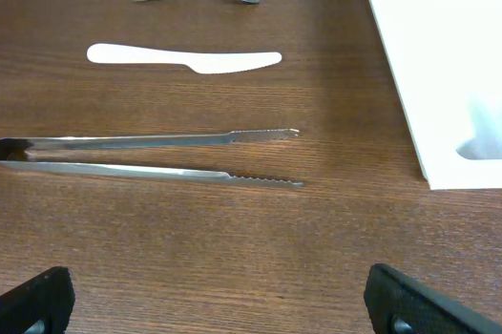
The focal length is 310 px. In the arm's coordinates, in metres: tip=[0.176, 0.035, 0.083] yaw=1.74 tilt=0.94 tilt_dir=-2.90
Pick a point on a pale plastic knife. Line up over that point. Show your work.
Pale plastic knife: pixel (208, 63)
Spot straight below the gripper: (235, 305)
Gap right in the picture ≈ -0.020 m
Gap up in the picture ≈ 0.192 m
Picture right, in the arm's axes = (cos(yaw), sin(yaw)) = (cos(1.74), sin(1.74)) = (-0.168, 0.986)
Picture up, in the arm's axes = (-sin(yaw), cos(yaw)) = (-0.986, -0.168)
Move = gap right × picture right + gap up × picture up = -0.020 × (-0.168, 0.986) + 0.192 × (-0.986, -0.168) = (-0.186, -0.052) m
New position = tip + move = (0.176, 0.035) + (-0.186, -0.052) = (-0.010, -0.017) m
Distance to move = √((-0.186)² + (-0.052)²) = 0.193 m
Lined up already (within 0.02 m)? 0.193 ≥ 0.02, so no
